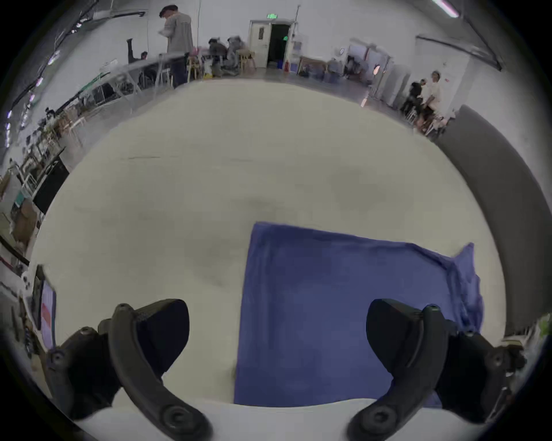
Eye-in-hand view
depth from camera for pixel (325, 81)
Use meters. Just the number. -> 4.00
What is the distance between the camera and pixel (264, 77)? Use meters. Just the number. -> 3.09
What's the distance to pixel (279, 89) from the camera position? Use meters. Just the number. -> 0.64
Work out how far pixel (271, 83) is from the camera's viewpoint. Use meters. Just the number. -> 0.71
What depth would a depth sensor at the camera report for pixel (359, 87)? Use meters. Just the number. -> 4.78
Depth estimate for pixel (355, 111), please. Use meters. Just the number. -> 0.62
